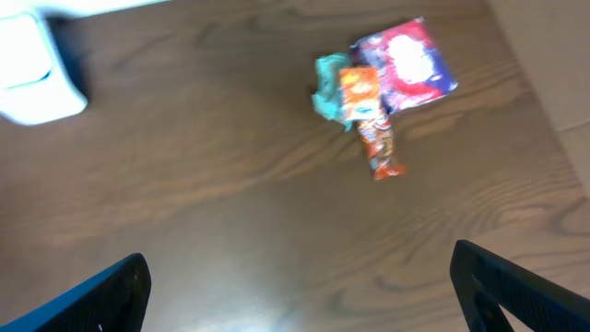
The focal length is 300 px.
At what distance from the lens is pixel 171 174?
44.4 centimetres

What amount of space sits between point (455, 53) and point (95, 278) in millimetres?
632

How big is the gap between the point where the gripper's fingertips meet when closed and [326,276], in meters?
0.368

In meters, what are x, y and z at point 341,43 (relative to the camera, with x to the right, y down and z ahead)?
(0.087, -0.214, 0.527)

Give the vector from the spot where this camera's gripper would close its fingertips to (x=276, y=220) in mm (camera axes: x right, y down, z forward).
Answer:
(-24, 49, 351)

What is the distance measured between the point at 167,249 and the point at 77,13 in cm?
40.6

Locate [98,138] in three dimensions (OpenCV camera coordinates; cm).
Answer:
(-29.1, -3.9, 44.5)

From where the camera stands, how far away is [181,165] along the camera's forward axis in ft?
1.472

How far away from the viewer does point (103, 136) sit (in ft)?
1.464

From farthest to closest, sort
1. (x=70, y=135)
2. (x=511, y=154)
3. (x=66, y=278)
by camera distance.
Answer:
(x=511, y=154)
(x=70, y=135)
(x=66, y=278)

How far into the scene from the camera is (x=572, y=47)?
0.476 m

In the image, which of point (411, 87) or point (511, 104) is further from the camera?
point (511, 104)

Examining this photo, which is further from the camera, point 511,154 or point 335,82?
point 511,154

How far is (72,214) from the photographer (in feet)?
1.372

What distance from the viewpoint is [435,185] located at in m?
0.485

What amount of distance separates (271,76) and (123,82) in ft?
0.765

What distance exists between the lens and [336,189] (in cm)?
46.6

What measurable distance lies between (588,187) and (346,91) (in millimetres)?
458

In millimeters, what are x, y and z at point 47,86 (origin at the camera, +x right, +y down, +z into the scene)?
(-324, -104, 392)

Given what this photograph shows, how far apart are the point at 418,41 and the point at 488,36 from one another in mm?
204

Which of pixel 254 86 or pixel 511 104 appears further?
pixel 511 104

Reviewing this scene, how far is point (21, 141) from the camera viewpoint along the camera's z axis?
0.432m

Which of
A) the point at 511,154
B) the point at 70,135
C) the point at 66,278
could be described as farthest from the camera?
the point at 511,154

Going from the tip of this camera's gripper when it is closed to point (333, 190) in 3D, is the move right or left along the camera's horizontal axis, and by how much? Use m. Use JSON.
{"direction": "right", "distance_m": 0.064}

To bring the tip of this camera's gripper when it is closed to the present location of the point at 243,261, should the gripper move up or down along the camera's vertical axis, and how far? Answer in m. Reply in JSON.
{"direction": "down", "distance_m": 0.104}

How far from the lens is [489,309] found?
8.2 centimetres

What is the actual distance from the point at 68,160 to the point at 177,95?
0.183 m
